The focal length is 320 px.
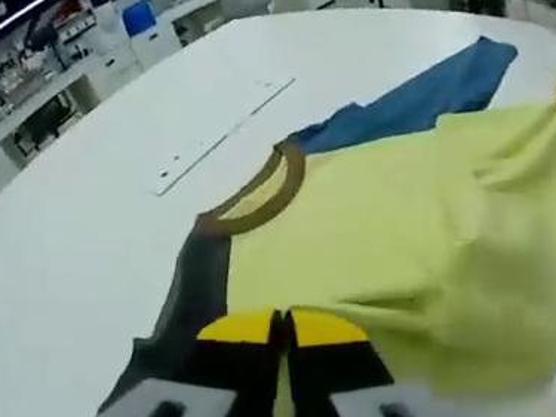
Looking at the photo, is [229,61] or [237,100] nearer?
[237,100]

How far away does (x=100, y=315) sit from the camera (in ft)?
0.88

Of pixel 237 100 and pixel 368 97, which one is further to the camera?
pixel 237 100

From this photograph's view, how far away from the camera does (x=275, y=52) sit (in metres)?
0.62

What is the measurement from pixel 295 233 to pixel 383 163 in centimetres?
11.3

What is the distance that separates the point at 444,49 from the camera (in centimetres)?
44.2

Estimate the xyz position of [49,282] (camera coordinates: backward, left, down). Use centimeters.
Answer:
(-31.8, 29.3, 10.4)

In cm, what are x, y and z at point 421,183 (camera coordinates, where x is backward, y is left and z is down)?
(-26.4, -13.1, -2.1)

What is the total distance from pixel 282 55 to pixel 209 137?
0.942 feet

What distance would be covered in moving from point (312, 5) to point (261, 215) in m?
4.39

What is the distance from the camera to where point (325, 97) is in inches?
16.78

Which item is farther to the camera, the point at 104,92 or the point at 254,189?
the point at 104,92

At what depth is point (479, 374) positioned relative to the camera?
5.75 inches

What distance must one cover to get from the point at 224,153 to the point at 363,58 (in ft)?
0.99

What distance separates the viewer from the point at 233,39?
81.9 centimetres

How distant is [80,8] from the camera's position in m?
4.55

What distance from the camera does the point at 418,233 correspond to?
23.1 centimetres

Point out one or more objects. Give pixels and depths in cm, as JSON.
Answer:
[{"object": "white tabletop", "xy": [57, 276], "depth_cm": 32.2}, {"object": "yellow cotton long-sleeved shirt", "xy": [429, 245], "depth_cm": 21.7}]
